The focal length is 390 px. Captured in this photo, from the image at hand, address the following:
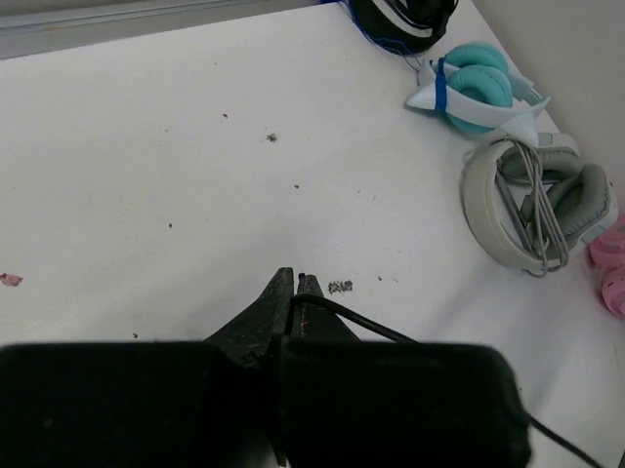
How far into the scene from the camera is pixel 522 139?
471 millimetres

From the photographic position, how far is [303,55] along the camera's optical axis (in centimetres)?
45.5

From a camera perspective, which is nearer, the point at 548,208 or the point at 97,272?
the point at 97,272

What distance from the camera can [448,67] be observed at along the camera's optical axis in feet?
1.657

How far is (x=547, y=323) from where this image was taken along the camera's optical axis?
1.632 ft

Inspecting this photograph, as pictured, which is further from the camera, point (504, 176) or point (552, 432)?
point (504, 176)

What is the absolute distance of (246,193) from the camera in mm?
366

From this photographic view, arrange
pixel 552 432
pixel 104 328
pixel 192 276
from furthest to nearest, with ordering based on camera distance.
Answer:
1. pixel 552 432
2. pixel 192 276
3. pixel 104 328

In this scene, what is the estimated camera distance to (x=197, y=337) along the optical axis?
1.008 feet

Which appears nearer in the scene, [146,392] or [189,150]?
[146,392]

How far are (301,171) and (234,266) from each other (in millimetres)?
128

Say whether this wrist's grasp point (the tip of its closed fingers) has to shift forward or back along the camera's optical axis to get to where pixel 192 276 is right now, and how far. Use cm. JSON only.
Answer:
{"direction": "forward", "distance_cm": 17.1}

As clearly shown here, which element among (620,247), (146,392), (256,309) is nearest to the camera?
(146,392)

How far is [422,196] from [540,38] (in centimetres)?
42.2

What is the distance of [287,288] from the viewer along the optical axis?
0.399 feet

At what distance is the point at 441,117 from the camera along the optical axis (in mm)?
533

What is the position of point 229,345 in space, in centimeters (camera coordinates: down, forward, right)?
(2.2, 7.6, -1.6)

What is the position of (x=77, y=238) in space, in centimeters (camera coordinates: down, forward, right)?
(0.1, 29.2, -18.0)

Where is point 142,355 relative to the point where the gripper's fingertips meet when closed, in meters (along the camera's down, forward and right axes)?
(-0.006, -0.116, -0.009)

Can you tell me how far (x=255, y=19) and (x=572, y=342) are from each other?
1.889 ft

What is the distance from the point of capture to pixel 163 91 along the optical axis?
0.362m

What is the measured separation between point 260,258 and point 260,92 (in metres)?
0.186

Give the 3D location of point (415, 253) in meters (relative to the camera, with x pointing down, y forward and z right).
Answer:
(0.018, 0.436, 0.117)

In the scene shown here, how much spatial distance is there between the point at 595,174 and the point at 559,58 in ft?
0.864

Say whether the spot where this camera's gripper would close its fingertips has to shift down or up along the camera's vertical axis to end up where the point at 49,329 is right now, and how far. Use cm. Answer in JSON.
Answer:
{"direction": "down", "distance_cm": 4.8}

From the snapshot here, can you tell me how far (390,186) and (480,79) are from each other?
0.180m

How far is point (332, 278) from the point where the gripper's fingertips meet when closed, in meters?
0.232
